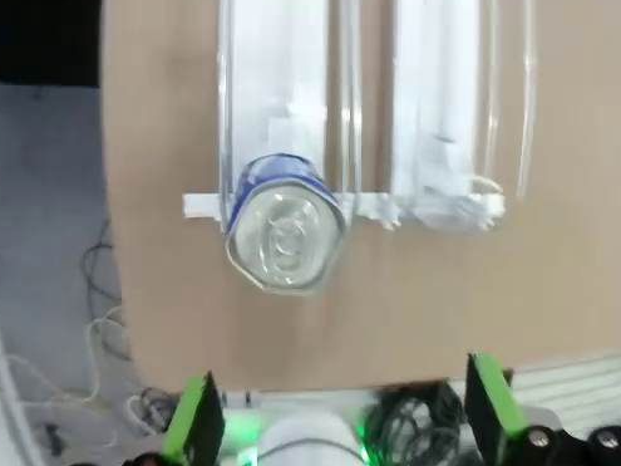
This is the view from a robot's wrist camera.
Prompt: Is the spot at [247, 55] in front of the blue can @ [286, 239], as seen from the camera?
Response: no

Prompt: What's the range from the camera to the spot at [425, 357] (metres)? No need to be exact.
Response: 0.39 metres

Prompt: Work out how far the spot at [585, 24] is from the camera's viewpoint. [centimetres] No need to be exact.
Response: 32 centimetres

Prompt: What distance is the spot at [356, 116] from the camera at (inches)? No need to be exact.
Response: 13 inches

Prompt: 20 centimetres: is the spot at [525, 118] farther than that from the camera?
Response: yes

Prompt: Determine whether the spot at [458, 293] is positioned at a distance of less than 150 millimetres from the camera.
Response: no

